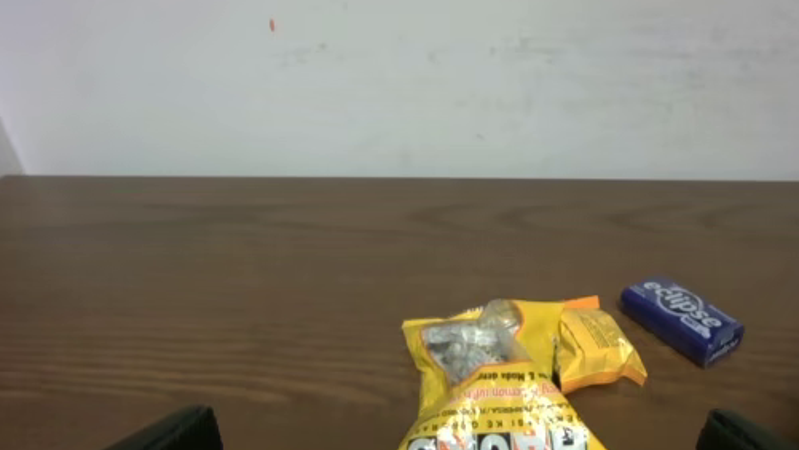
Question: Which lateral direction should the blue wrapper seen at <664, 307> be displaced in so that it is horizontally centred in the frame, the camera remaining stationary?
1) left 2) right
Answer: 1) left

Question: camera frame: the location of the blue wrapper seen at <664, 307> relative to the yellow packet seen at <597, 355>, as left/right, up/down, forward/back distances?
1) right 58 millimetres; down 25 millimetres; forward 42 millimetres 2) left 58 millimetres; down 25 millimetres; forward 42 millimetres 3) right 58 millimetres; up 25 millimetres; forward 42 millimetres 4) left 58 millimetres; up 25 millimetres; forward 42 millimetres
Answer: 3) right 58 millimetres; up 25 millimetres; forward 42 millimetres

